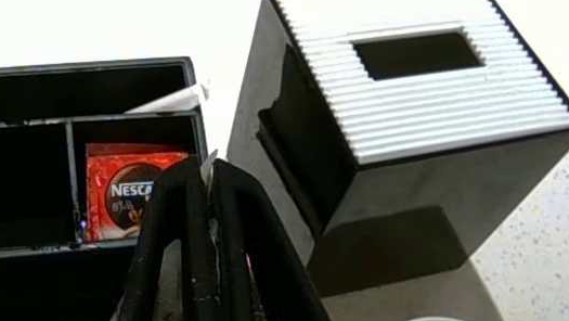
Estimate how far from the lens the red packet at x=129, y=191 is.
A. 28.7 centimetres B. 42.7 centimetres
B.
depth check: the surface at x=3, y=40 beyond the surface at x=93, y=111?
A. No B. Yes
B.
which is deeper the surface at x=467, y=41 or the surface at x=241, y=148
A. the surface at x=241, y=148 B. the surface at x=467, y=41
A.
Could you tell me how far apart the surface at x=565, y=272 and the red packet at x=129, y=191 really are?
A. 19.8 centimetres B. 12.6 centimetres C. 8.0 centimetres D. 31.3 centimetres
D.
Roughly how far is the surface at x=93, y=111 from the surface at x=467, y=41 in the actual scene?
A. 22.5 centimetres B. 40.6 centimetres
A.
